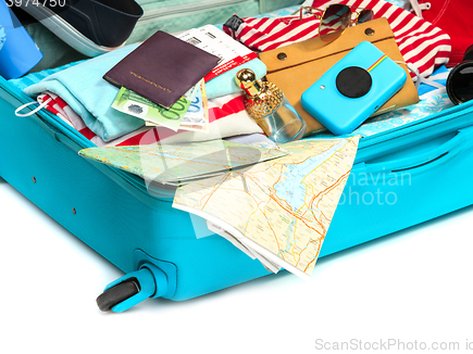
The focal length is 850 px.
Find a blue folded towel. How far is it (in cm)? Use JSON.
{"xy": [104, 93], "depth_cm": 95.8}
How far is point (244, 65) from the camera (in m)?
1.052
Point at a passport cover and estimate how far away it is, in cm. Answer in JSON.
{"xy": [162, 68], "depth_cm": 99.2}
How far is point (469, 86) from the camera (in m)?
1.087
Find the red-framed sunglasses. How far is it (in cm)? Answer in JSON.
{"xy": [337, 19], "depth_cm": 115.4}
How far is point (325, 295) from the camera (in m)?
0.981
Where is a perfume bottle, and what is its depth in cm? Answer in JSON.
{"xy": [270, 109], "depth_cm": 103.5}
